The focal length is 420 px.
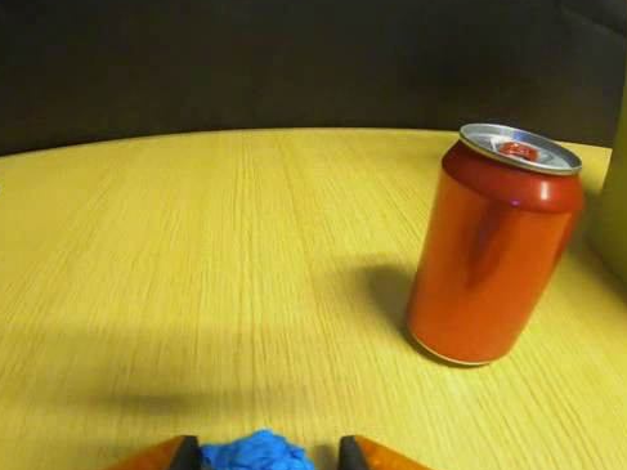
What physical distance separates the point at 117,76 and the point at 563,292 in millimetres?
477

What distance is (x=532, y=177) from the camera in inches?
5.42

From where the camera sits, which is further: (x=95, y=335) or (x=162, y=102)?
(x=162, y=102)

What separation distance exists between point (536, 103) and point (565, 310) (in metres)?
0.394

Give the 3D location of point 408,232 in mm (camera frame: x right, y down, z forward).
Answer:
(71, -3, 305)

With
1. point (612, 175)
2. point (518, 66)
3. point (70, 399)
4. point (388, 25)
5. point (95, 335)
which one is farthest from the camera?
point (518, 66)

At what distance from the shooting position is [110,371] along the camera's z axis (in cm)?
17.5

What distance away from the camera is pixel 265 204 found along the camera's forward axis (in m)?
0.334

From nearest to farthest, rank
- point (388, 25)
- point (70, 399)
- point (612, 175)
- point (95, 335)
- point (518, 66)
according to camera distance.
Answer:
point (70, 399)
point (95, 335)
point (612, 175)
point (388, 25)
point (518, 66)

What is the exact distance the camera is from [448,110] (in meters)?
0.491

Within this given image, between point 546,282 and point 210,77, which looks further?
point 210,77

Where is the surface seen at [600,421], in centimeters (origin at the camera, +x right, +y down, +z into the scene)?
(14.6, 9.9, 15.0)

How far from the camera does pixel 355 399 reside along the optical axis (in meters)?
0.170

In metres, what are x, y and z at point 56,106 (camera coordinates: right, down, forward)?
(-0.298, -0.182, 0.406)

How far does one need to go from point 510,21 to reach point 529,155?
385 mm

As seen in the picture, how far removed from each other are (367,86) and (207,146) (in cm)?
20.0

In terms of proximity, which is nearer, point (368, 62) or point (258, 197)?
point (258, 197)

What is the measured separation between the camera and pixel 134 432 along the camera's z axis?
146mm

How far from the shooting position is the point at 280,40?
0.400 meters

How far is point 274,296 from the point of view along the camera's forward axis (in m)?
0.233

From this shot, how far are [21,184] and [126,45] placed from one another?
205 mm

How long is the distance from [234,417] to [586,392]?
177 millimetres

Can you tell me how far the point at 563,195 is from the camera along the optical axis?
0.139 m
